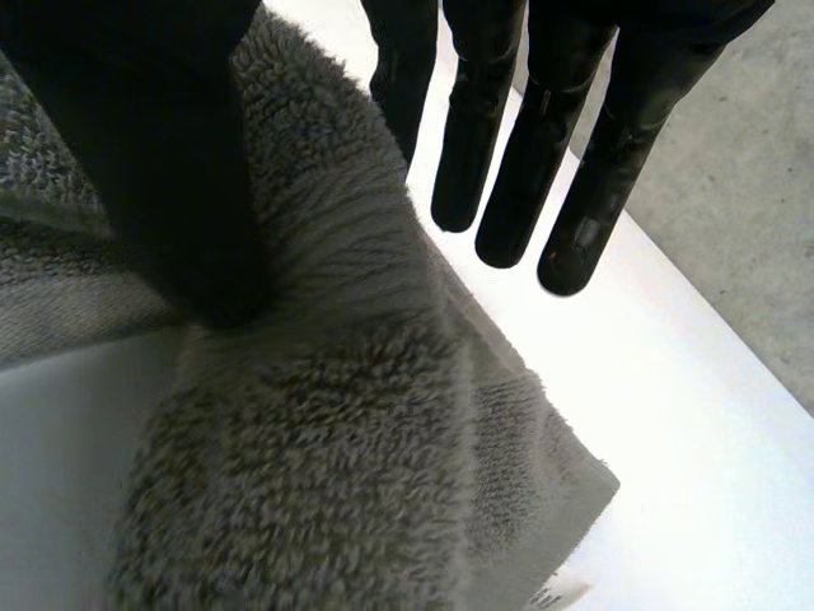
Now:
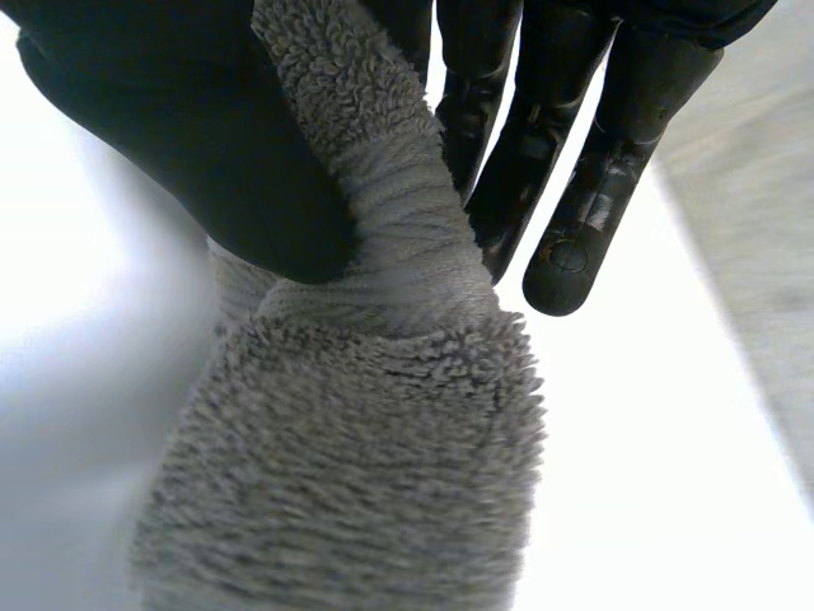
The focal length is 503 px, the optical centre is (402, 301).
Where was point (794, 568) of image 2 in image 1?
[723, 373]
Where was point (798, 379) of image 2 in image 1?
[671, 208]
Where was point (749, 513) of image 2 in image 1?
[674, 340]
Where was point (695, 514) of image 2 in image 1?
[630, 358]
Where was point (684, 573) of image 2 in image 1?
[640, 414]
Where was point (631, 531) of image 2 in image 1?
[580, 394]
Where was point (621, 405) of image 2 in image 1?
[528, 279]
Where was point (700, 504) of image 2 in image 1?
[631, 347]
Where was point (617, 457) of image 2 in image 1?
[542, 329]
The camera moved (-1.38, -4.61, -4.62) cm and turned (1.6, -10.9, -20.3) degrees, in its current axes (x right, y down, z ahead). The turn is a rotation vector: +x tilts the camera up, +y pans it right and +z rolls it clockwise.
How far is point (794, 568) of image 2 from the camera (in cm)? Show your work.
In image 1: (723, 373)
Lens distortion: small
Corrected for the turn = (723, 373) rotated by (-1.6, 10.9, 20.3) degrees = (821, 542)
Shift in x = 821 - 794 = 27 px
Pixels from centre = 821 - 402 = 419 px
Depth = (focal length * move right - pixels from centre * move ahead) / shift = (503 * (-1.38) - 419 * (-4.62)) / 27 = (-694.14 - (-1935.78)) / 27 = 1241.64 / 27 = 46.0 cm
